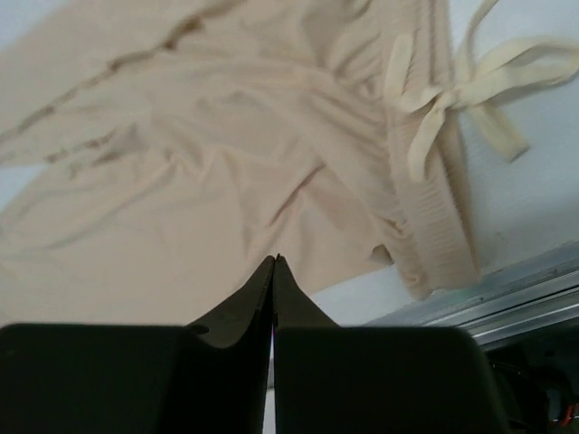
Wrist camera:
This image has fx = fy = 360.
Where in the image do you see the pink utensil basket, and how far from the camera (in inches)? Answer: I can't tell, because I don't see any pink utensil basket.
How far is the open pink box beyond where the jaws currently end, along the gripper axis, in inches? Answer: This photo doesn't show any open pink box.
